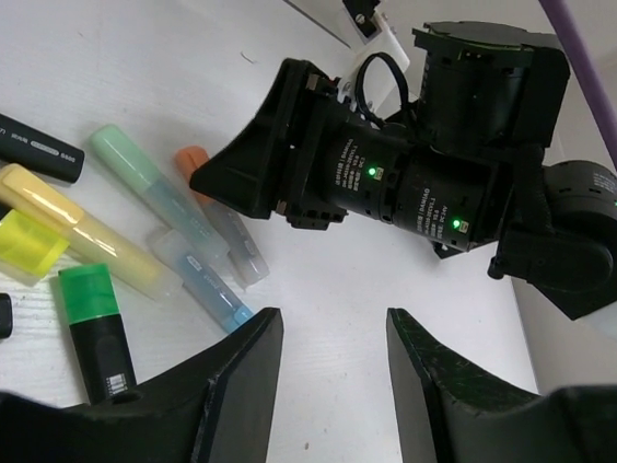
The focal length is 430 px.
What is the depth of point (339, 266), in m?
0.44
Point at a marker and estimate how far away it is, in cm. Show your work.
Location: (112, 145)
Endpoints: (96, 132), (225, 253)
Size in pixels = √((225 − 96)² + (253 − 132)²) = 177 px
Real size ≈ 11.8 cm
Distance = focal length × real size ÷ size in pixels = 430 × 11.8 ÷ 177 = 28.7 cm
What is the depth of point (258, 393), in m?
0.11
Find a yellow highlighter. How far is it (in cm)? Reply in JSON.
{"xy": [22, 191], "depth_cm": 23.0}
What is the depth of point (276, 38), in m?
0.47
